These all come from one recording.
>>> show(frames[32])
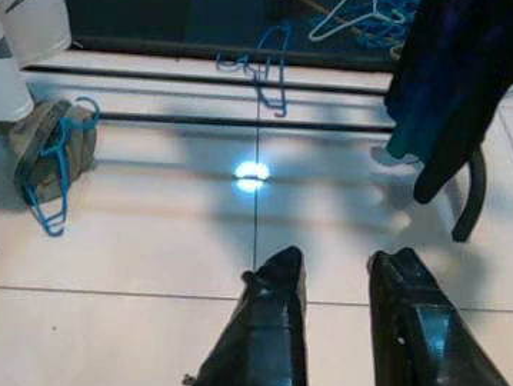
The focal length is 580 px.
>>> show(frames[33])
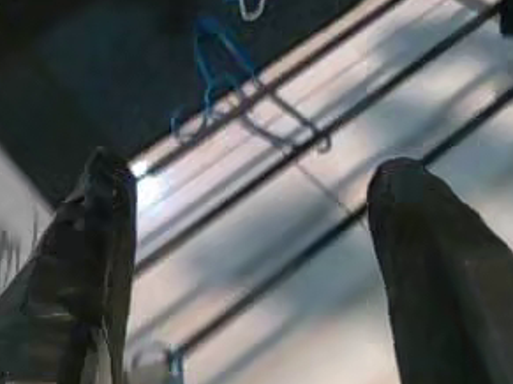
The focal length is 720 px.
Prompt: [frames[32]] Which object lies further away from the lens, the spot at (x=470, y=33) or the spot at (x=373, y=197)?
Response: The spot at (x=373, y=197)

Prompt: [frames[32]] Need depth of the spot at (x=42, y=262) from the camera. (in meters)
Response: Approximately 0.905 metres

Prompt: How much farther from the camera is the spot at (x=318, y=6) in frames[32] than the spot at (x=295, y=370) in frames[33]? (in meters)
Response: 0.668 metres

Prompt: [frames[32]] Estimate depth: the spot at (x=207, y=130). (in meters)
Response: Approximately 1.126 metres

